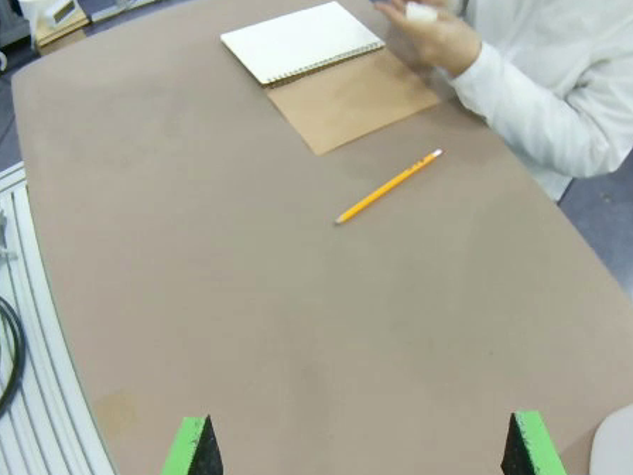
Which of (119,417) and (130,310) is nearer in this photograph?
(119,417)

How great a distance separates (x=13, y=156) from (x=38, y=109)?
1285 millimetres

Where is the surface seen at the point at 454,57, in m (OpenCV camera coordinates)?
(0.165, -0.226, 0.595)

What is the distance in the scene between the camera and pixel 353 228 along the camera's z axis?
58.1 cm

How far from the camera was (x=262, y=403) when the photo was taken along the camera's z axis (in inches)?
18.66

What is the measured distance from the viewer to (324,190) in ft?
1.99

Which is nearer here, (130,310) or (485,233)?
(130,310)

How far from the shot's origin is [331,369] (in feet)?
1.62

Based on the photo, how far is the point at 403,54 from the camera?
2.452ft

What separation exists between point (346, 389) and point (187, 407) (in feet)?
0.52

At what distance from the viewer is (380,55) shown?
74.0 cm

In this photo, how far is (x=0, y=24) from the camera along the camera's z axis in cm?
185.6

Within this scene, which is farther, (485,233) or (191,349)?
(485,233)

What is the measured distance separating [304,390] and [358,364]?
60mm

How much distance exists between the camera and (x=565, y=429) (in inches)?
18.35

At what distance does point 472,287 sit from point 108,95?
557 mm

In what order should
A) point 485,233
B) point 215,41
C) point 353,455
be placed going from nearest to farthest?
point 353,455 → point 485,233 → point 215,41

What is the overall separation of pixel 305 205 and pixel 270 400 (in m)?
0.23

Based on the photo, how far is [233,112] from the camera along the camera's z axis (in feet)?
2.19

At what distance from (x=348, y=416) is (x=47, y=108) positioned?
0.59 meters

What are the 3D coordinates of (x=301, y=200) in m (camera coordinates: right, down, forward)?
(-0.018, -0.044, 0.597)

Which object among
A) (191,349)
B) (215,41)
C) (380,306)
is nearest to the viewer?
(191,349)

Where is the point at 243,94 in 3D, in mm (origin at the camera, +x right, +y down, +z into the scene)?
(-102, -197, 685)
